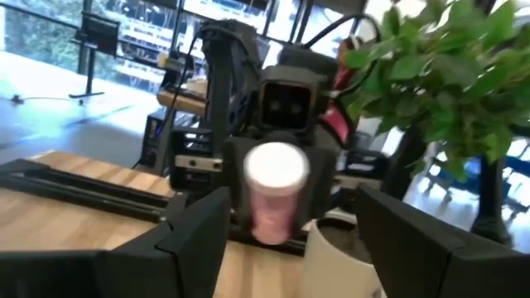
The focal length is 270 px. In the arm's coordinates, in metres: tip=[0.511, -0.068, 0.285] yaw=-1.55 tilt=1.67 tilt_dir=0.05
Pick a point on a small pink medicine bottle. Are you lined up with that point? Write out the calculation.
Small pink medicine bottle: at (277, 162)
Where the gripper would land if lowered vertically: (292, 198)
Offset right in the picture ≈ -0.010 m
Offset up in the picture ≈ 0.011 m
Picture right, in the arm's axes = (cos(yaw), sin(yaw)) = (cos(-1.55), sin(-1.55)) = (0.021, -1.000)
Picture up, in the arm's axes = (-sin(yaw), cos(yaw)) = (1.000, 0.021)
Move = offset right * picture right + offset up * picture up = -0.010 * (0.021, -1.000) + 0.011 * (1.000, 0.021) = (0.011, 0.010) m
New position = tip + move = (0.511, -0.068) + (0.011, 0.010) = (0.522, -0.058) m
Length of the move = sqrt(0.011^2 + 0.010^2) = 0.015 m
Lined up (within 0.02 m)? 0.015 < 0.02, so yes
